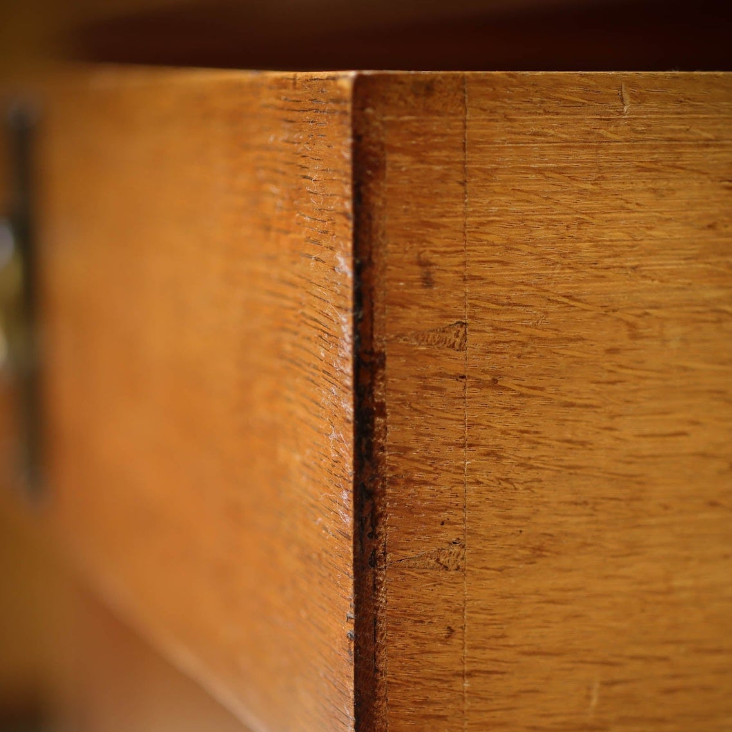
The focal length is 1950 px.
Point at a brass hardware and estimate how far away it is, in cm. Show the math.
Pixel: (11, 305)
Edge pixels: (9, 112), (28, 492)
Size in pixels = √((28 - 9)² + (492 - 112)²) = 380 px
Actual size ≈ 8.5 cm
Distance from the camera = focal length · actual size / size in pixels = 1950 · 8.5 / 380 = 43.6 cm
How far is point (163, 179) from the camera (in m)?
0.304
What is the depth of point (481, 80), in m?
0.225
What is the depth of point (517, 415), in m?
0.232
